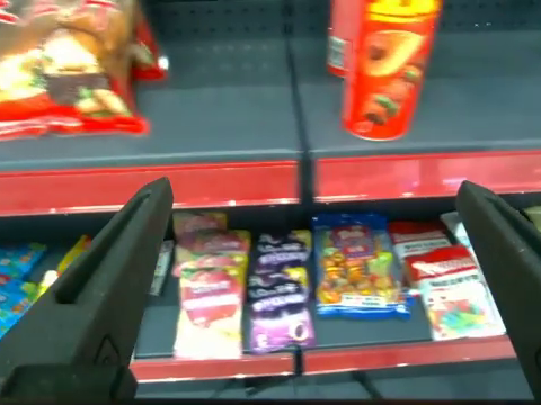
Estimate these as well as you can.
| the point at column 11, row 131 distance from lens | 37 centimetres |
| the point at column 533, row 353 depth (from camera) | 8 centimetres |
| closer: the point at column 326, row 245 or the point at column 0, row 142 | the point at column 0, row 142 |
| front-most of the point at column 303, row 59, the point at column 140, row 233 | the point at column 140, row 233 |
| the point at column 532, row 213 depth from viewpoint | 80 centimetres |
| Euclidean distance the point at column 303, row 59 to the point at column 532, row 213 | 66 centimetres |
